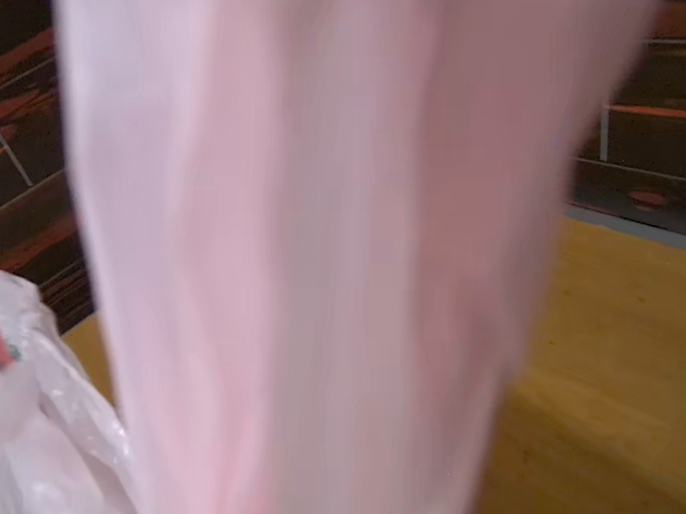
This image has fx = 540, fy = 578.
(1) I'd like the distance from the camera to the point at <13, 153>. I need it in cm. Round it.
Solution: Roughly 64 cm.
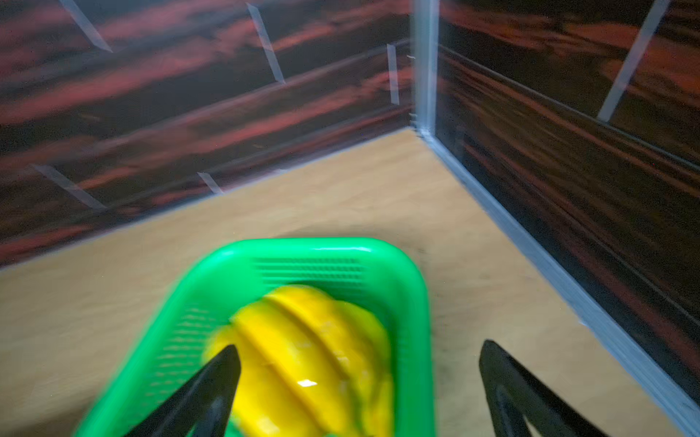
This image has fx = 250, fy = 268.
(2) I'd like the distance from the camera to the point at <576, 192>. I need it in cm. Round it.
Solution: Roughly 27 cm.
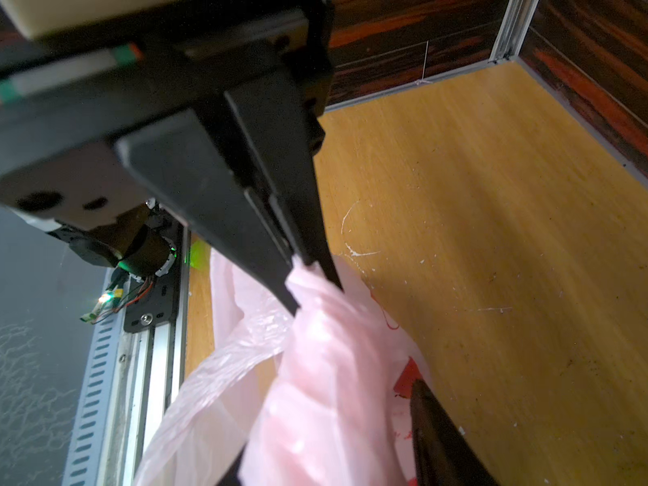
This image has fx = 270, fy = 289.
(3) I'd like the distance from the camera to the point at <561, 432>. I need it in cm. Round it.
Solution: Roughly 26 cm.
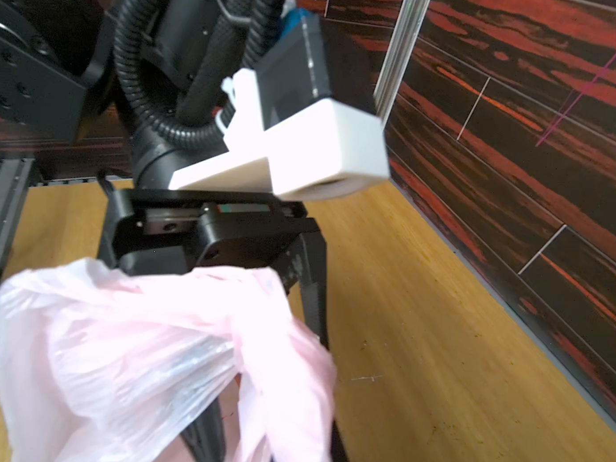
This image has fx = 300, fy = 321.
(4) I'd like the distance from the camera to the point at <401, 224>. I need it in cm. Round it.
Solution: Roughly 62 cm.
